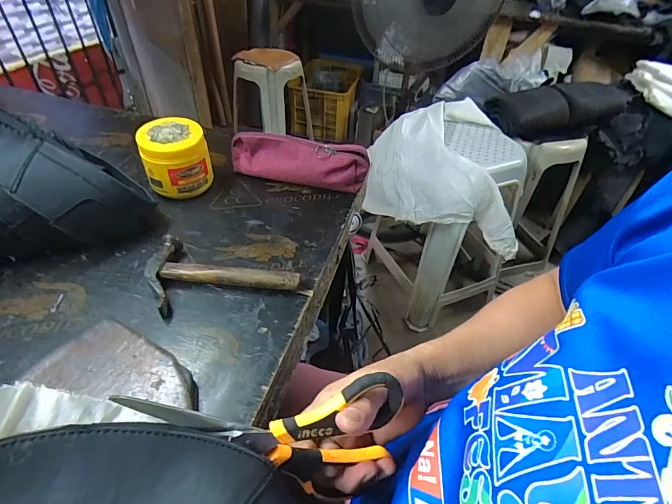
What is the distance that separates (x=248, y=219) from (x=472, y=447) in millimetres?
431

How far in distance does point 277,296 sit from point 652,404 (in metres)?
0.36

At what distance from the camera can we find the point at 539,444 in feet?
0.63

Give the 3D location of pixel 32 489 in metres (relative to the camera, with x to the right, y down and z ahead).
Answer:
(-0.151, 0.119, 0.189)

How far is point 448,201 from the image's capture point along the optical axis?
1.01 m

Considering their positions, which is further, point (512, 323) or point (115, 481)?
point (512, 323)

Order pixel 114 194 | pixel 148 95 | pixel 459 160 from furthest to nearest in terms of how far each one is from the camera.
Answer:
pixel 148 95
pixel 459 160
pixel 114 194

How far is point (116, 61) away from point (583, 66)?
2263 millimetres

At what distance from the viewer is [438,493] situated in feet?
0.79

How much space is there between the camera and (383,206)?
43.77 inches

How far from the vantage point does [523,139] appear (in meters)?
1.14

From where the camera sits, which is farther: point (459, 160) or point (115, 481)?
point (459, 160)

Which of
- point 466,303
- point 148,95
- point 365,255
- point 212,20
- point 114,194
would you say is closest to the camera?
point 114,194

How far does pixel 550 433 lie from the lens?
0.19 meters

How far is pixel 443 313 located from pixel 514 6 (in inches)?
46.95

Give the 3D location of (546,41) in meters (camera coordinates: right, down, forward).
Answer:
(0.810, -0.813, 1.462)

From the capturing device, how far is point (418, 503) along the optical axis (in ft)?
0.80

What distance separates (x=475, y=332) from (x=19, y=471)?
0.33 meters

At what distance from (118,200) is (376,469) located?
0.43 metres

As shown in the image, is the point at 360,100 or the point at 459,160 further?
the point at 360,100

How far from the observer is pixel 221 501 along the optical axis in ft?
0.67

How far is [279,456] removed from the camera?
0.816 ft

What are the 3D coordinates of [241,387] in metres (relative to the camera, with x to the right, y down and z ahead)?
(-0.094, 0.135, 0.376)
